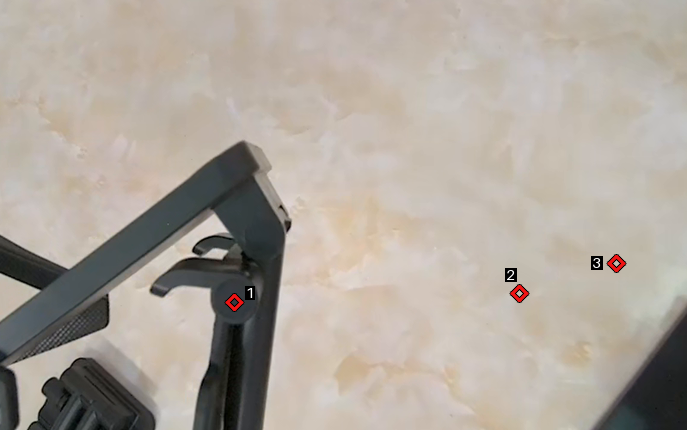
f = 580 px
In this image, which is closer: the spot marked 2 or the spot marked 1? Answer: The spot marked 1
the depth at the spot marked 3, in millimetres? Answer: 306mm
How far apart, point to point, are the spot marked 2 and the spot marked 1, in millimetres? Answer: 208mm
